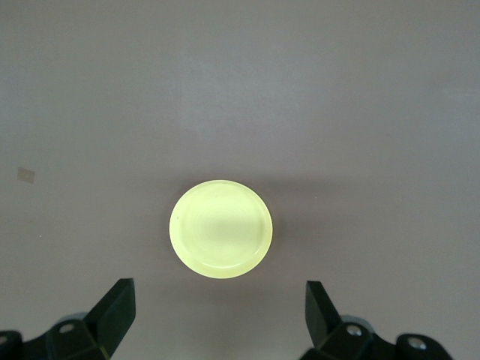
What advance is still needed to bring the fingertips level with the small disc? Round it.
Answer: 37 cm
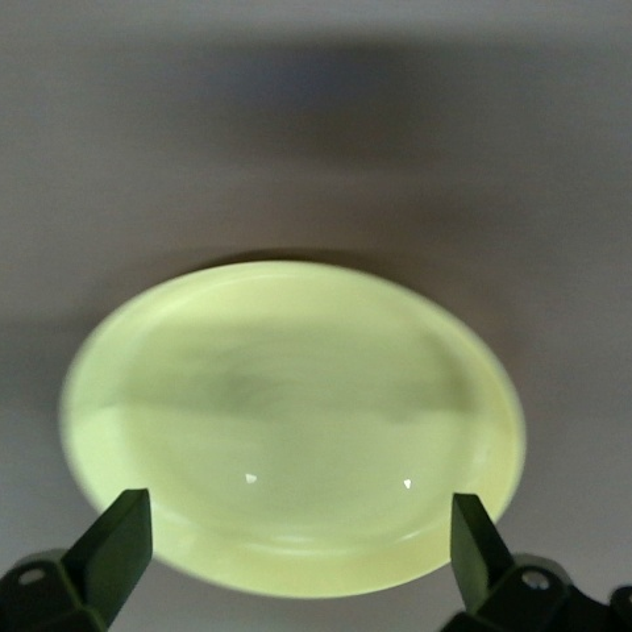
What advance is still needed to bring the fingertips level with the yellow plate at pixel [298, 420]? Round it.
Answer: 6 cm
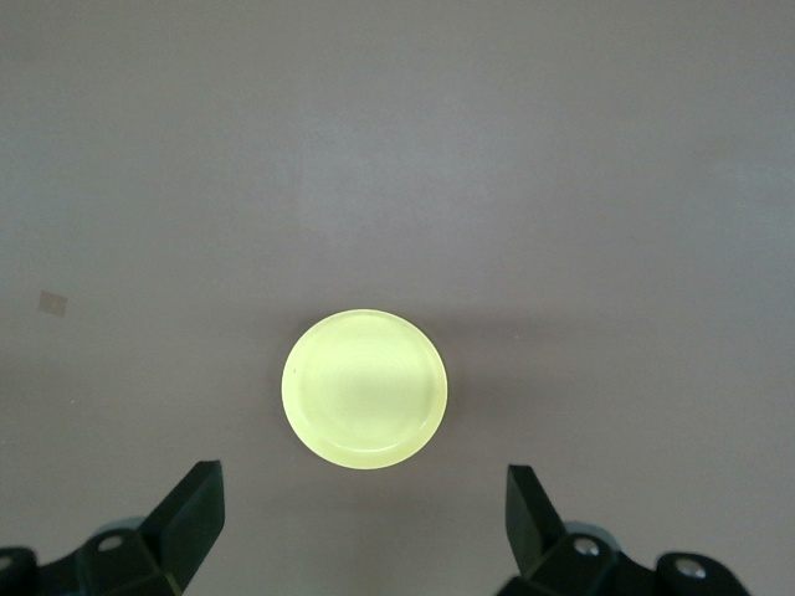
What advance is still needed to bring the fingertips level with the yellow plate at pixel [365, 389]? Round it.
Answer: 38 cm
